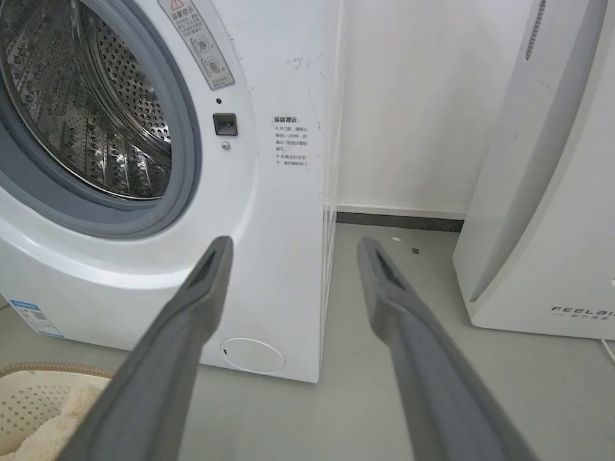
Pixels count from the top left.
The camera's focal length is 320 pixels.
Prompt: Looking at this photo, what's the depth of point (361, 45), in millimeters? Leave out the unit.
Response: 689

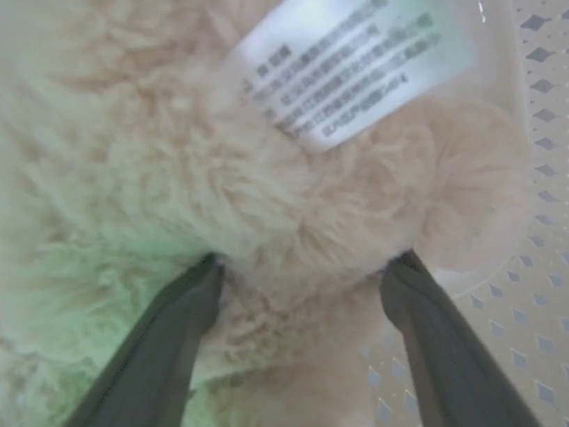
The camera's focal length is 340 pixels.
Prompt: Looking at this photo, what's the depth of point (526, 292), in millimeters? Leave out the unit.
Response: 146

